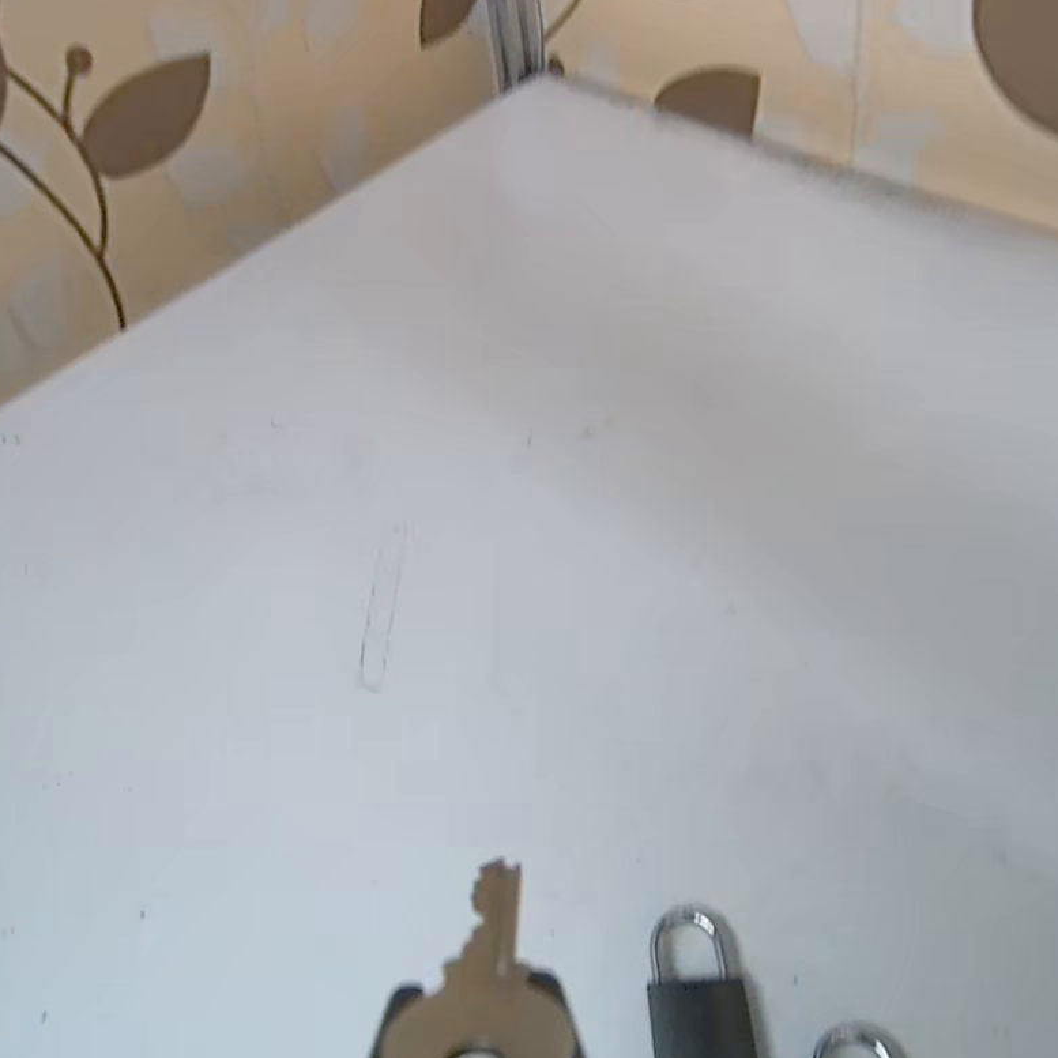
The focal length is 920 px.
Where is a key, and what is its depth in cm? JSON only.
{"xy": [486, 1011], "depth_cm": 8.6}
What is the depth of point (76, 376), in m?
0.602
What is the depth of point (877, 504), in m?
0.427
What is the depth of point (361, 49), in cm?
73.7
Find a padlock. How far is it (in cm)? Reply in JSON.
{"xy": [704, 1011], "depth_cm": 29.5}
